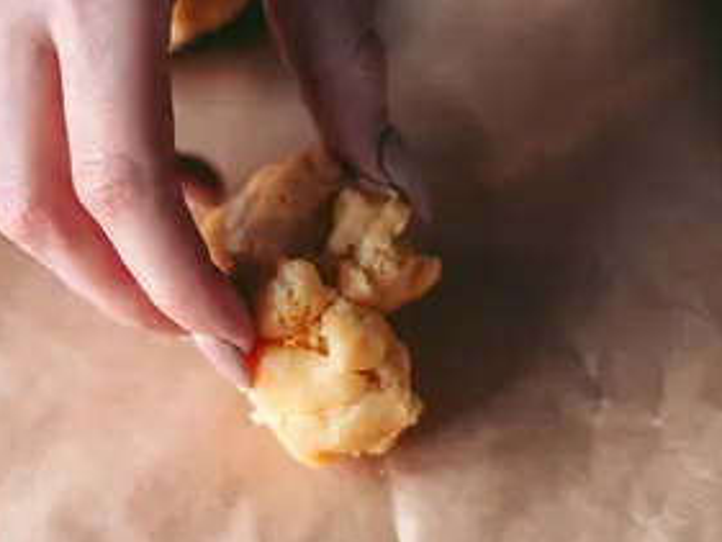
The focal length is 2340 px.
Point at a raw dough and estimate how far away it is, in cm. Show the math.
Pixel: (325, 304)
Edges: (296, 157), (353, 455)
Size in the image = √((353 - 296)² + (455 - 157)²) = 303 px
Real size ≈ 5.3 cm
Depth = focal length · real size / size in the image = 2340 · 5.3 / 303 = 40.9 cm
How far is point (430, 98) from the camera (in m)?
0.463
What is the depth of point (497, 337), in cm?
42.9
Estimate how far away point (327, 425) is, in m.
0.404
